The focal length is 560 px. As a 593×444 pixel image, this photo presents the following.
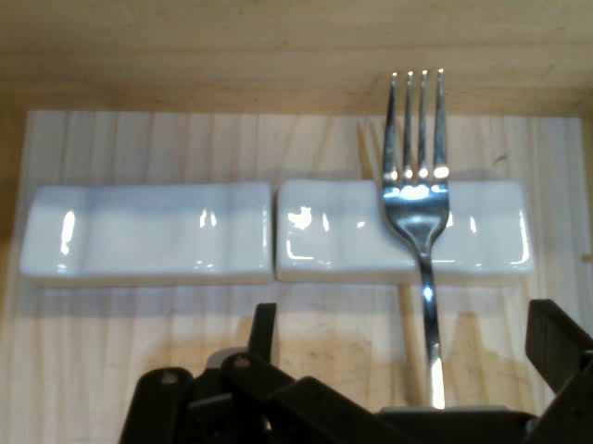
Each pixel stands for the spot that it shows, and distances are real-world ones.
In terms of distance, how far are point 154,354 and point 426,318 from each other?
118mm

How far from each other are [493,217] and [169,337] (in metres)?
0.148

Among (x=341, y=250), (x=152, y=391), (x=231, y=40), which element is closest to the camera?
(x=152, y=391)

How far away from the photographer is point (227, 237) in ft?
0.773

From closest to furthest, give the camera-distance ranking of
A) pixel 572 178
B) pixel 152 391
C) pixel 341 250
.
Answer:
pixel 152 391 → pixel 341 250 → pixel 572 178

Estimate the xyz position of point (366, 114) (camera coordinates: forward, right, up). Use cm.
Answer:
(26.3, 3.3, 5.0)

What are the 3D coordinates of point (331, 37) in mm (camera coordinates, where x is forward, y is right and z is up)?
(201, 12, 66)

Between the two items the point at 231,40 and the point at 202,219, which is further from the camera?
the point at 202,219

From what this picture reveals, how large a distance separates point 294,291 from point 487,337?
85 mm

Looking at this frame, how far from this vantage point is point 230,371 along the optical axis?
0.124 metres

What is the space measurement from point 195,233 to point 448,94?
12.3cm

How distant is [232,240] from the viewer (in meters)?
0.235

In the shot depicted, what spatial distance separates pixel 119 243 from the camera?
0.772 feet

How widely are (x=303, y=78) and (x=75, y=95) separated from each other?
0.341 feet

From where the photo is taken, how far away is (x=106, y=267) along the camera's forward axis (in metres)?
0.233

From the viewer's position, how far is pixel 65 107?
0.266 meters

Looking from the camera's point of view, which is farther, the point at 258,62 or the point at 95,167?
the point at 95,167

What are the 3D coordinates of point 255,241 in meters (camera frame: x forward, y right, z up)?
(0.234, -0.017, -0.009)

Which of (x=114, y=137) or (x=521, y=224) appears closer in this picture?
(x=521, y=224)

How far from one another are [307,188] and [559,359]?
0.123m

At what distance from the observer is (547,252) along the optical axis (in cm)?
24.8

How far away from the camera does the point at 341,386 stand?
239 millimetres

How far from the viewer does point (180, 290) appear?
0.817 feet
